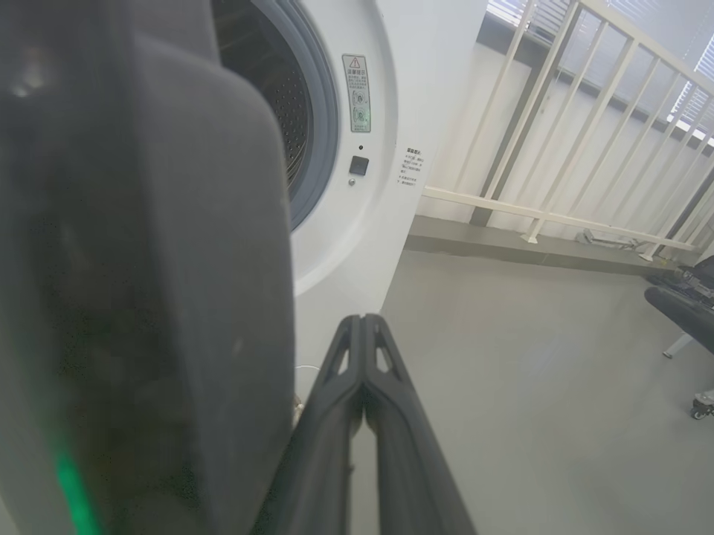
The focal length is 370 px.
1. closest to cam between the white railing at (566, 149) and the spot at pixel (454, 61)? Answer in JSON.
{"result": "spot at pixel (454, 61)"}
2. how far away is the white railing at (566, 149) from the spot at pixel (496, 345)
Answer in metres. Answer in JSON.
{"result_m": 0.9}
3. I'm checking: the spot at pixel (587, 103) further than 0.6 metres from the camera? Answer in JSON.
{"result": true}
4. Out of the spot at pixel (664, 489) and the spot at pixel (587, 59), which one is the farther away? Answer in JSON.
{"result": "spot at pixel (587, 59)"}
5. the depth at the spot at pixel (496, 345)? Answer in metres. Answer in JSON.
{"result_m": 1.0}
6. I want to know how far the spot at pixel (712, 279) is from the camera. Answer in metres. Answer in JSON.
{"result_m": 1.8}
